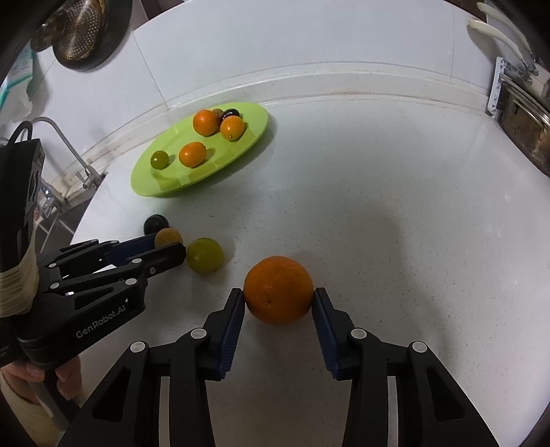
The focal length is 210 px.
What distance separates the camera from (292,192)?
0.190m

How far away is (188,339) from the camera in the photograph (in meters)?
0.071

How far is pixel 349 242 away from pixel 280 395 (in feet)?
0.389

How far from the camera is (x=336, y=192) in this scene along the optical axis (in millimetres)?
181

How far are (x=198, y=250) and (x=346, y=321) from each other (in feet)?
0.367

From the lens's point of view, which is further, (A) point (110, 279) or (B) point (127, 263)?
(B) point (127, 263)

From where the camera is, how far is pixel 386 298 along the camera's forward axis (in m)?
0.125

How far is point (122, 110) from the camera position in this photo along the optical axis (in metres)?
0.301

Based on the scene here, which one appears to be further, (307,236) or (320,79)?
(320,79)

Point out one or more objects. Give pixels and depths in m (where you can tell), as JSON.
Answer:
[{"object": "faucet", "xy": [65, 144]}, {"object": "large orange", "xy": [277, 287], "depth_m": 0.106}, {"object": "colander", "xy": [78, 30]}]

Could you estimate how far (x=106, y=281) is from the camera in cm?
8.9

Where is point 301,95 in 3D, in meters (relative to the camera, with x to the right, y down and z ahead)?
(0.041, -0.246, 0.308)

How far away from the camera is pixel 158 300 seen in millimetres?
156

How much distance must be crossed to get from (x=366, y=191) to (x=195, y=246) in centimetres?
15.1

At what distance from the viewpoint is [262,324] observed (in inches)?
5.22

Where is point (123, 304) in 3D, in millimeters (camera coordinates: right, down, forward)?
(-75, 33, 78)

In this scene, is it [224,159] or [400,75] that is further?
[400,75]

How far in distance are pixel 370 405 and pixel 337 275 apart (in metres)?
0.103
